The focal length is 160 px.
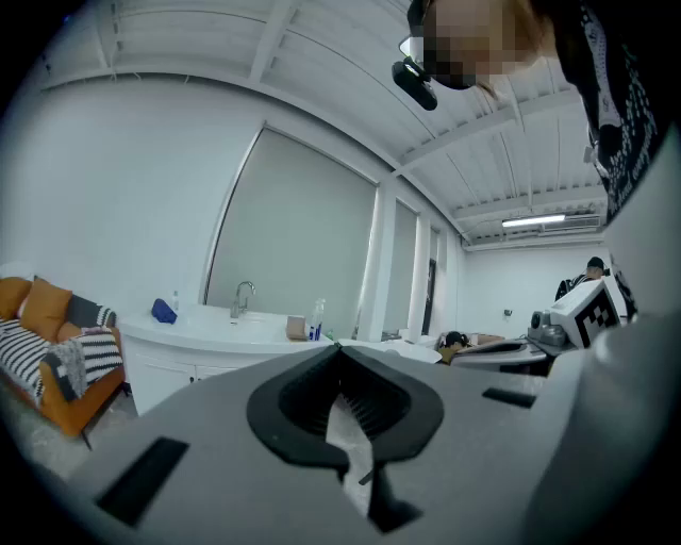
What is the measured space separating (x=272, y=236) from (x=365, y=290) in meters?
1.180

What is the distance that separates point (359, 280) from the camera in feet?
6.129

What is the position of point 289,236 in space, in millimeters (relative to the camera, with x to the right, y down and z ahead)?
(-443, -311, 1405)

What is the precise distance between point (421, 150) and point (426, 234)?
4.363 ft

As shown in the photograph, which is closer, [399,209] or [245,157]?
[245,157]

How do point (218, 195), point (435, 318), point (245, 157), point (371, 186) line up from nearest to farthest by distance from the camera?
point (218, 195)
point (245, 157)
point (371, 186)
point (435, 318)

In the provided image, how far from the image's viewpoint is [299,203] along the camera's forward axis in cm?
145.3

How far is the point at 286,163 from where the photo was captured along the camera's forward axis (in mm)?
1373

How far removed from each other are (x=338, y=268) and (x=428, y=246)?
1683mm

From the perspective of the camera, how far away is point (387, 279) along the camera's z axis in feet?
6.214

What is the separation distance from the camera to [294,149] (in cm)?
140.9

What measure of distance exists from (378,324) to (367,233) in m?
1.102

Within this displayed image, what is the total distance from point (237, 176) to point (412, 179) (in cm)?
216.7

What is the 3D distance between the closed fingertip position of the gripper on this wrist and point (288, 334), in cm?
90.5

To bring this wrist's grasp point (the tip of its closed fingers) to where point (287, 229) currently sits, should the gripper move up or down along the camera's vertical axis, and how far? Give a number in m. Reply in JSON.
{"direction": "up", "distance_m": 0.432}

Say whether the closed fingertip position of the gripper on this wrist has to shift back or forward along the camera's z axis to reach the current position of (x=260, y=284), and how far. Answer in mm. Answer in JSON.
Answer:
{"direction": "forward", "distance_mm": 1145}

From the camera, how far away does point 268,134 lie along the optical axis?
1250 mm

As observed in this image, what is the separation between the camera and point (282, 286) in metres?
1.365

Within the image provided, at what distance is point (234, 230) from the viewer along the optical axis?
1140 mm

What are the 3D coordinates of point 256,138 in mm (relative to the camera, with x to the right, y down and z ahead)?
(-785, -1270, 1186)

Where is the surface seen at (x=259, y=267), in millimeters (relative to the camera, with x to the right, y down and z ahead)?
(-662, -29, 1254)

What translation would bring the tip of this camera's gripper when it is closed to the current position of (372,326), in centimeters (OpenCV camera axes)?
(37.8, 57.4, 164.2)

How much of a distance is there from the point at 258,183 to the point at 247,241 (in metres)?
0.530

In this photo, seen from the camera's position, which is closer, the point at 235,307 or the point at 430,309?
the point at 235,307

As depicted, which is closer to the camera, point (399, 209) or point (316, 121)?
point (316, 121)

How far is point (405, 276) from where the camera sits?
238.3 centimetres

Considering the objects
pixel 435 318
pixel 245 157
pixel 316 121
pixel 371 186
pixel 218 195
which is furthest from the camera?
pixel 435 318
